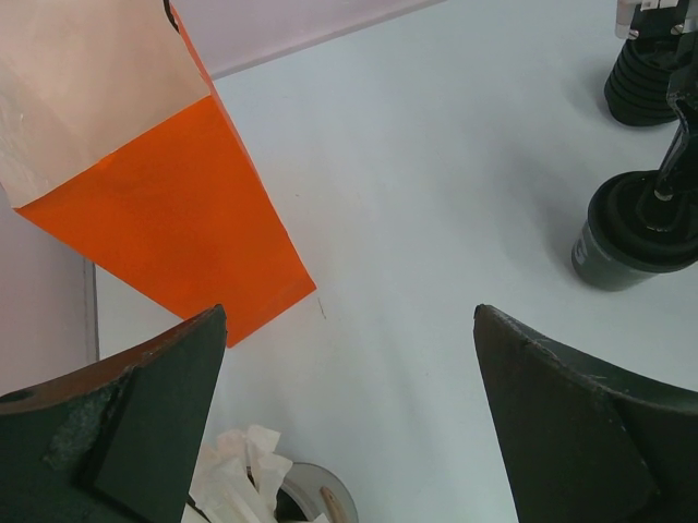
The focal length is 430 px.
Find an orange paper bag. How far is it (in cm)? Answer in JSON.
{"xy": [176, 218], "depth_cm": 25.7}
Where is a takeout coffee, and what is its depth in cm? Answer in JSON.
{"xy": [633, 233], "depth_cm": 32.3}
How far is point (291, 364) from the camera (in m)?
0.416
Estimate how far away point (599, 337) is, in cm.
39.1
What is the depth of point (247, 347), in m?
0.429
